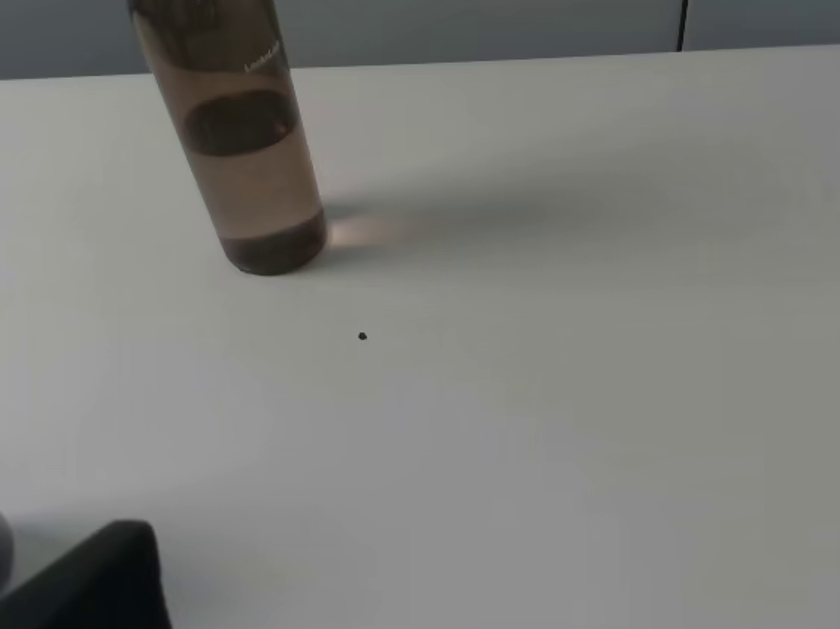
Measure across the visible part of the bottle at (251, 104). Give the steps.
Real size ≈ 6.2 cm
Opposite edges: (173, 123), (294, 94)
Apparent size = √((294 − 173)² + (123 − 94)²) = 124 px
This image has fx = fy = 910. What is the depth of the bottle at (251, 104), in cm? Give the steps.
Distance = focal length × real size / apparent size = 910 × 6.2 / 124 = 45.5 cm
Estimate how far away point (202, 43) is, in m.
0.423
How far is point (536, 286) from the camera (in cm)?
52.7
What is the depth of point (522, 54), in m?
0.858
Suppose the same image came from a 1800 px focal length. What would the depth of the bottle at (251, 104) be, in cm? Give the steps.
Distance = focal length × real size / apparent size = 1800 × 6.2 / 124 = 90.0 cm
